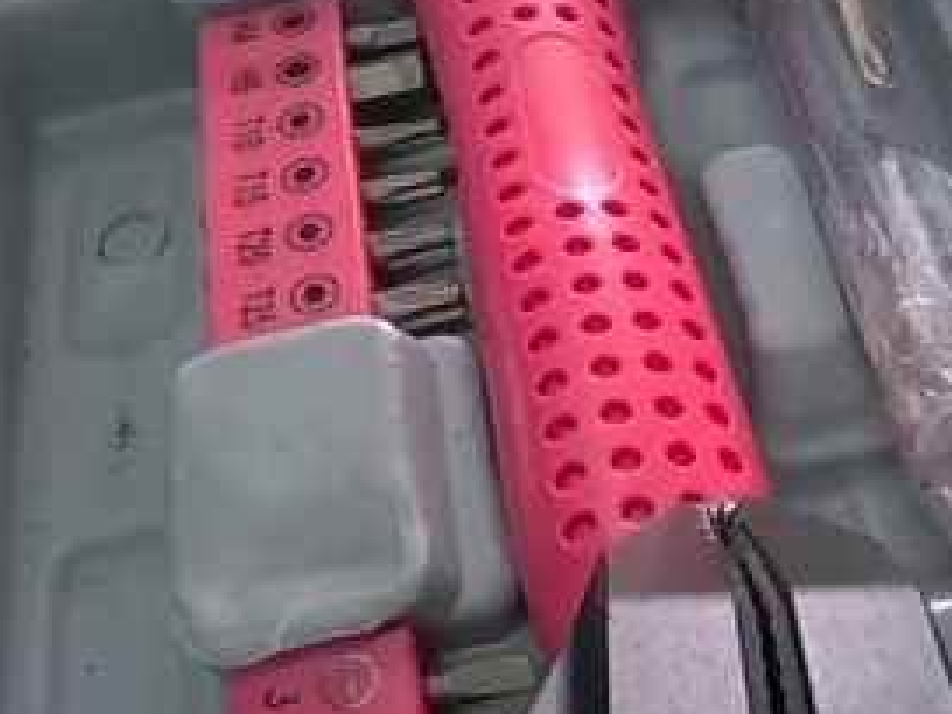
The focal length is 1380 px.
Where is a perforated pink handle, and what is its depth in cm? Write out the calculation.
Location: (621, 421)
Edges: (475, 289), (688, 244)
Size in the image = √((688 − 475)² + (289 − 244)²) = 218 px
True size ≈ 2.0 cm
Depth = focal length × true size ÷ size in the image = 1380 × 2.0 ÷ 218 = 12.7 cm
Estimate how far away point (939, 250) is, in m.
0.128
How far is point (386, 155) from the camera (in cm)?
14.8
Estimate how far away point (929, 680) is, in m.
0.074
